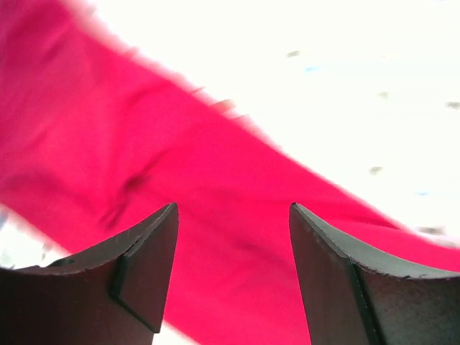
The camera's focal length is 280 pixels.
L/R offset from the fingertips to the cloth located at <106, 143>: left 12.2 cm
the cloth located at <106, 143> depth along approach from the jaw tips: 11.3 cm
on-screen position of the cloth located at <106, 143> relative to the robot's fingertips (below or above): above
